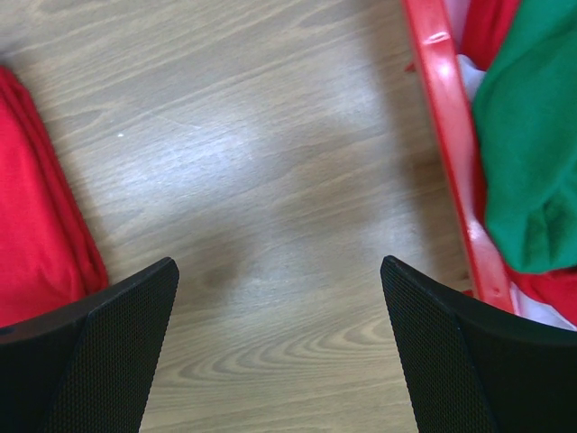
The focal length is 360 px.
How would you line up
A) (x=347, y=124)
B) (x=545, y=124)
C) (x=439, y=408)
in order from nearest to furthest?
(x=439, y=408) → (x=545, y=124) → (x=347, y=124)

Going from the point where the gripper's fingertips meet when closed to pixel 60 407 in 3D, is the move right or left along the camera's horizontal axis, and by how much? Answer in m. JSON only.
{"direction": "left", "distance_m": 0.044}

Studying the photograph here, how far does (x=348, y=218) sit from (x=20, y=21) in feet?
0.84

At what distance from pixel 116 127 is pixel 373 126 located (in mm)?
175

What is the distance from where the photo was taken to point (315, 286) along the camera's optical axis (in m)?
0.25

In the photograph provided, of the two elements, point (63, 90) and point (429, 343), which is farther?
point (63, 90)

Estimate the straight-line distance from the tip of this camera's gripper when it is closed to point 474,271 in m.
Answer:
0.09

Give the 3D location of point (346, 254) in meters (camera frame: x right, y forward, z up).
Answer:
(0.038, 0.244, -0.025)

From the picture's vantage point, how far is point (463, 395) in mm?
79

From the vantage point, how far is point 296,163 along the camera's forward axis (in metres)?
0.23

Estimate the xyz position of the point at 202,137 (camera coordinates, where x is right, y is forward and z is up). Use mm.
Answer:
(-60, 238, 54)

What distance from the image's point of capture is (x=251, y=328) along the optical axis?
267mm

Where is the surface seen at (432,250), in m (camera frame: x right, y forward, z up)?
(0.094, 0.236, -0.021)

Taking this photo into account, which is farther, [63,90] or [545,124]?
[63,90]

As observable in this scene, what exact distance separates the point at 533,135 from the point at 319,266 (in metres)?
0.15

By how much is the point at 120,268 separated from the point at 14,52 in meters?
0.17

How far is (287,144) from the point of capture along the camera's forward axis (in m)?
0.23

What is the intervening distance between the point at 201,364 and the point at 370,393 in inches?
5.24

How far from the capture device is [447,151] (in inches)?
5.84

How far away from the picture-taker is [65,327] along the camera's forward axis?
78 millimetres

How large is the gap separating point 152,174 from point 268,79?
104 mm

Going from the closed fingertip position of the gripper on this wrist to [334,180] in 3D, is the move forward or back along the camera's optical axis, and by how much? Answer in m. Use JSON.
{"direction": "forward", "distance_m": 0.085}

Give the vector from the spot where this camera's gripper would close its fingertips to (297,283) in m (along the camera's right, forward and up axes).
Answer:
(0.011, 0.105, -0.027)

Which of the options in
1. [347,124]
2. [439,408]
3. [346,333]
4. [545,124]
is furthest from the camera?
[346,333]

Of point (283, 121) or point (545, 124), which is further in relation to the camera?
point (283, 121)

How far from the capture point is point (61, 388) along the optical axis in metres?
0.08

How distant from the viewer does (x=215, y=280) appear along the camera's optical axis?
10.30 inches
